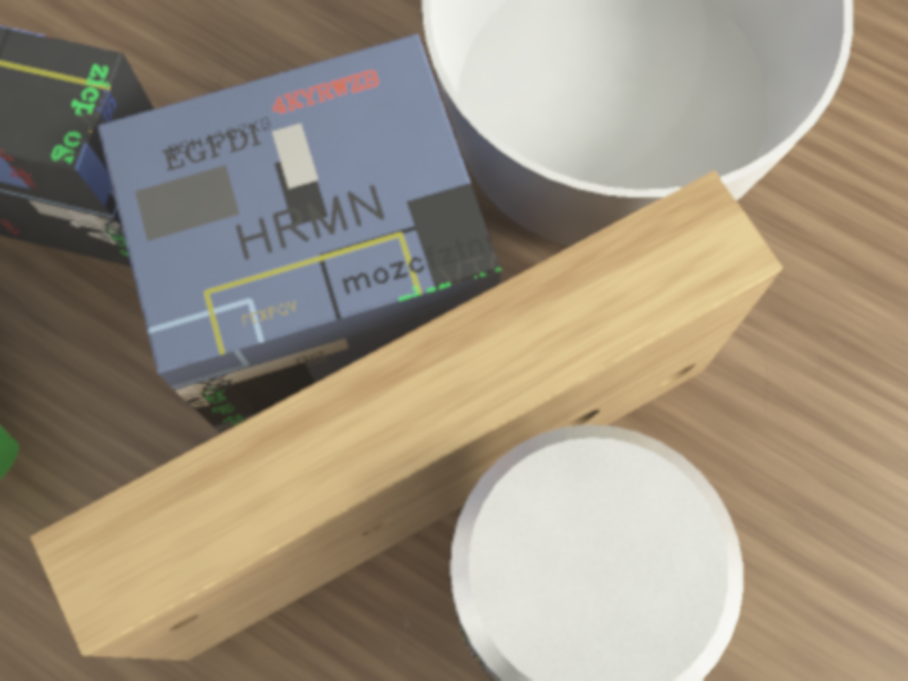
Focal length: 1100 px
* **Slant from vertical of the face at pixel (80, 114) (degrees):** 90
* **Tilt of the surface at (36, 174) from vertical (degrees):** 0
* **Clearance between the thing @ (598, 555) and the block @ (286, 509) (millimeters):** 9
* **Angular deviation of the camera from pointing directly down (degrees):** 17
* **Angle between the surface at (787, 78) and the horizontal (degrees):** 82
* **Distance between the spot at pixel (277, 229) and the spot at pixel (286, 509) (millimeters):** 78
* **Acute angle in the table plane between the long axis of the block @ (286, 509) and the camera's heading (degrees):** 63
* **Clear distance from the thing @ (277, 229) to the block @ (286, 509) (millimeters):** 6
